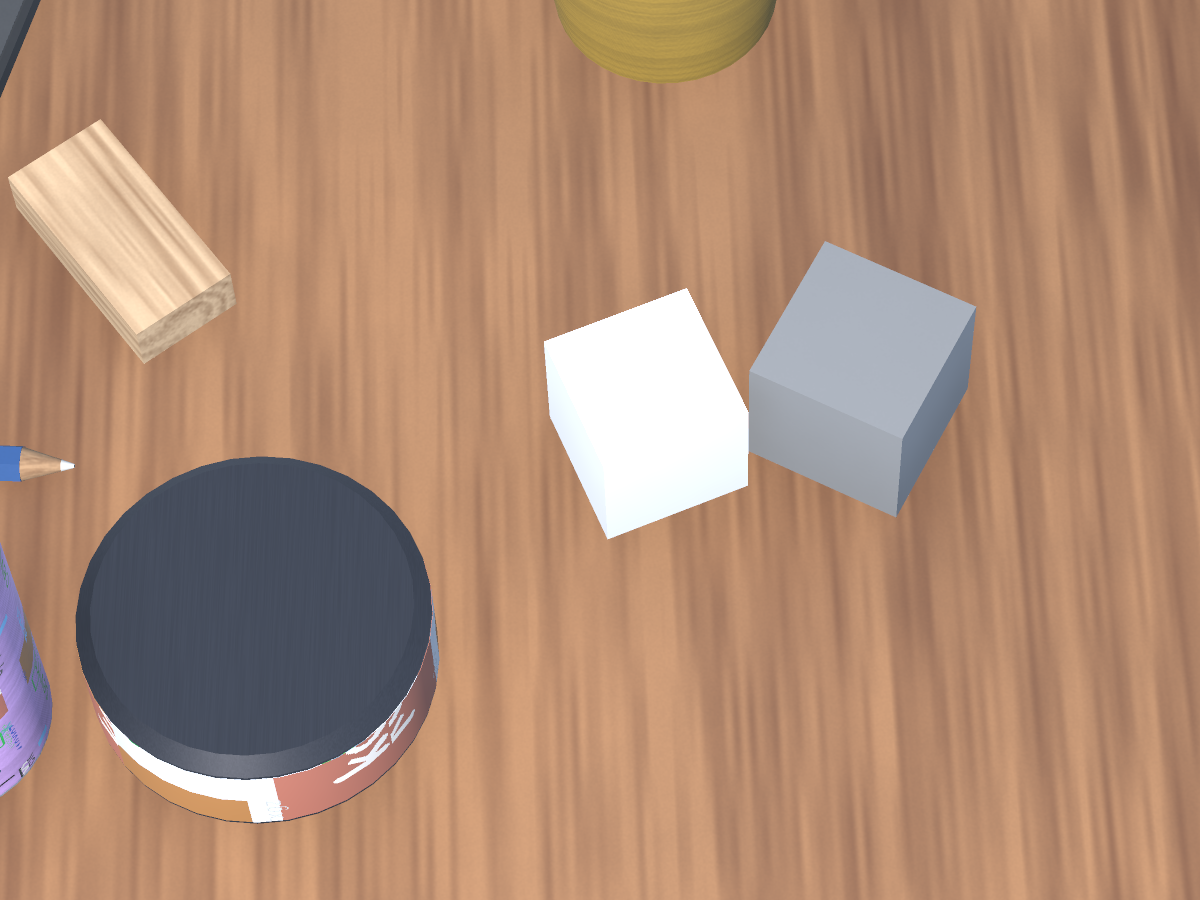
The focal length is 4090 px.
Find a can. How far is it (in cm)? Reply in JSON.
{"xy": [258, 639], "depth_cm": 96.4}
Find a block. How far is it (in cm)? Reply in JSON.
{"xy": [122, 241], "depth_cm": 104.0}
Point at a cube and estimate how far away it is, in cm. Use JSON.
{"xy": [647, 413], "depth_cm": 98.6}
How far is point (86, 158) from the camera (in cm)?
105.2
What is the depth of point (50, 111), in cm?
107.7
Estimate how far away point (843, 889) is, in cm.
96.7
